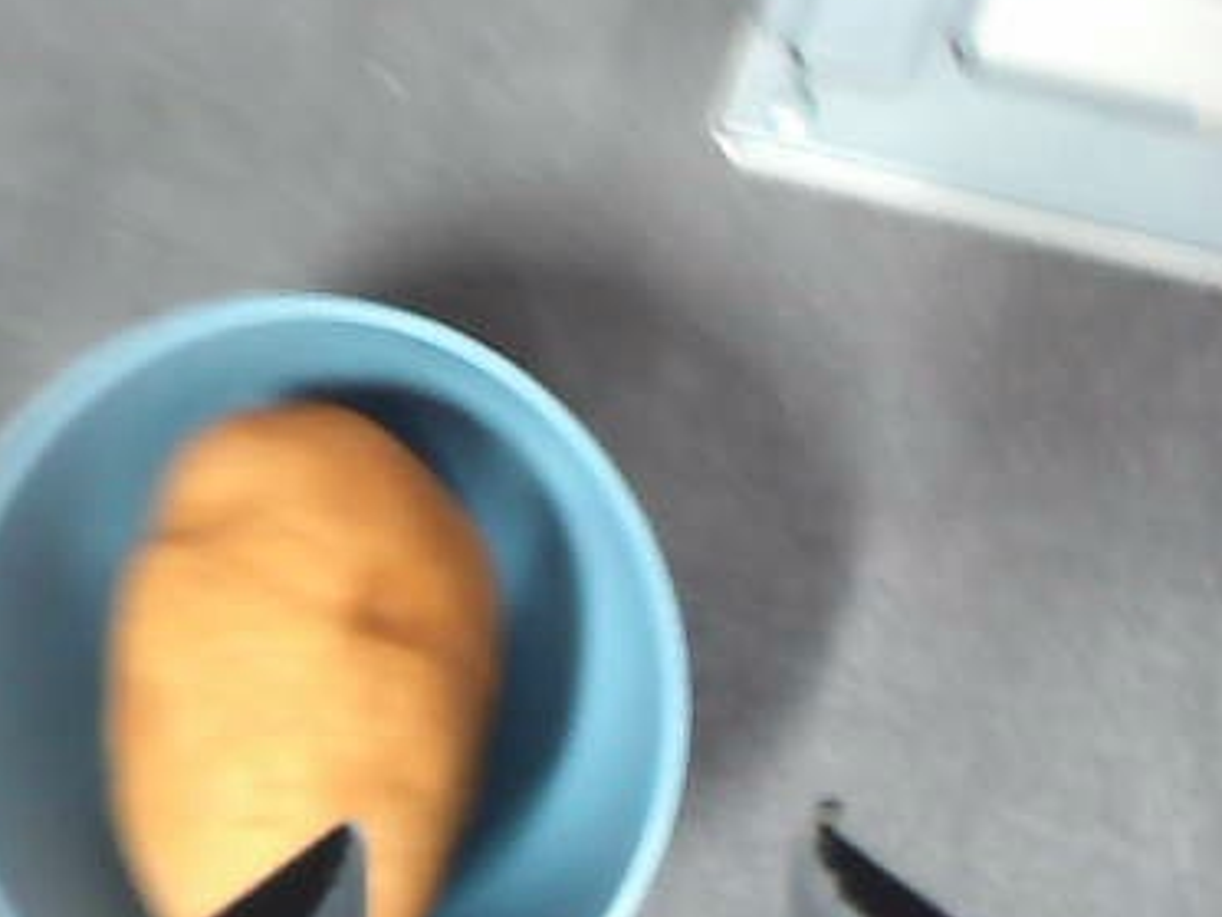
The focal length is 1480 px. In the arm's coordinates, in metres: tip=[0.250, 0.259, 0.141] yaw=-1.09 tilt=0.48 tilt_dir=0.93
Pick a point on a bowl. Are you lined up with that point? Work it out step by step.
Bowl: at (563, 777)
Going straight down, the gripper lands at: (752, 761)
Offset right in the image ≈ -0.030 m
Offset up in the image ≈ -0.002 m
Image right, in the arm's axes = (cos(yaw), sin(yaw)) = (cos(-1.09), sin(-1.09)) = (0.462, -0.887)
Image up, in the arm's axes = (-sin(yaw), cos(yaw)) = (0.887, 0.462)
Move = offset right × image right + offset up × image up = -0.030 × (0.462, -0.887) + (-0.002) × (0.887, 0.462) = (-0.016, 0.026) m
New position = tip + move = (0.250, 0.259) + (-0.016, 0.026) = (0.234, 0.285) m
Distance to move = √((-0.016)² + 0.026²) = 0.031 m
Lined up (within 0.02 m)? 0.031 ≥ 0.02, so no
